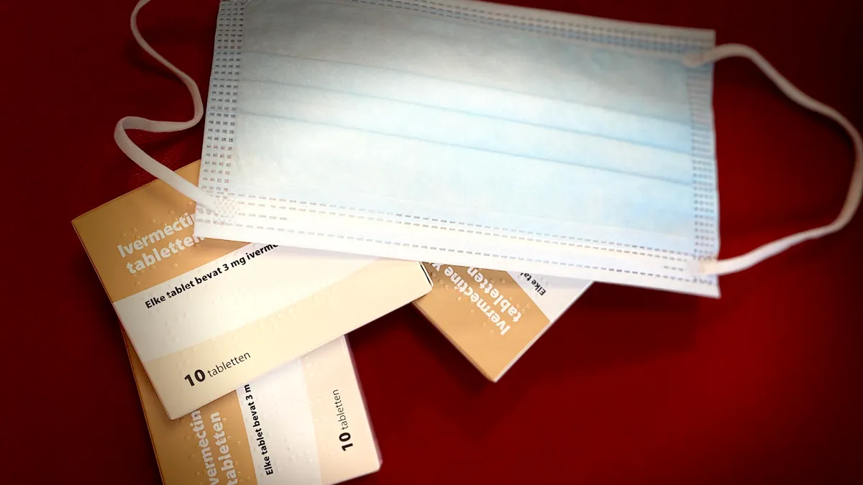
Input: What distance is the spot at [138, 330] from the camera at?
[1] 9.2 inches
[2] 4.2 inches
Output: [1]
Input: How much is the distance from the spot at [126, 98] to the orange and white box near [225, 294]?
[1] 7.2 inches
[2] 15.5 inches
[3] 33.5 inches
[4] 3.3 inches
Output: [4]
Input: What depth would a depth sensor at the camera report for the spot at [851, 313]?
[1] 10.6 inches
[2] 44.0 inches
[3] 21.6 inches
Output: [1]
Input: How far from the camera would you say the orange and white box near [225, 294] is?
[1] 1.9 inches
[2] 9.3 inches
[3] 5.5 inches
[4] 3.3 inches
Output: [2]
